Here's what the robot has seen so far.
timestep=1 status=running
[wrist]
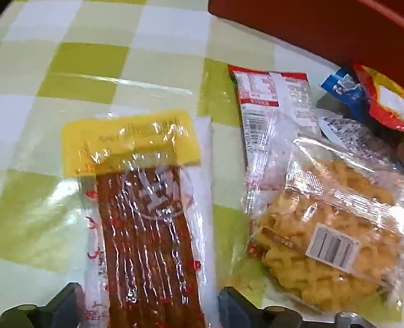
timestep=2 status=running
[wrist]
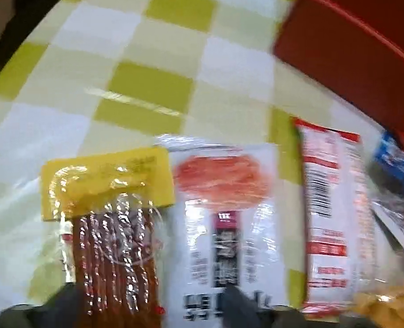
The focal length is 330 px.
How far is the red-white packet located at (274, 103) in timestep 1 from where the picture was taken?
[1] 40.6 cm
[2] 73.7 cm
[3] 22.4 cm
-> 3
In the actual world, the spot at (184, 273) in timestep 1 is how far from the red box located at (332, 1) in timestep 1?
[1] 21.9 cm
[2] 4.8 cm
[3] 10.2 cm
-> 1
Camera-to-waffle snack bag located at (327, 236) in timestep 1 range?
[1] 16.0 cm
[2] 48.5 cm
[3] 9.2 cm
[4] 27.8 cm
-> 1
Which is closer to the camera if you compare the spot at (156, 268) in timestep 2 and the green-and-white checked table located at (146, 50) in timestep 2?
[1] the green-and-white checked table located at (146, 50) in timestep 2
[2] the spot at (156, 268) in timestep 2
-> 2
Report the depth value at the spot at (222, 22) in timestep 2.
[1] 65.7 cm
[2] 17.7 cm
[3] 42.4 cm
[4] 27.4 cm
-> 4
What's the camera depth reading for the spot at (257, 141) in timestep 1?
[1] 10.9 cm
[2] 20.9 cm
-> 2
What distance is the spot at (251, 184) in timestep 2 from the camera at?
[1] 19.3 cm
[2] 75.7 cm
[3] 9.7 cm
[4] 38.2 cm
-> 1
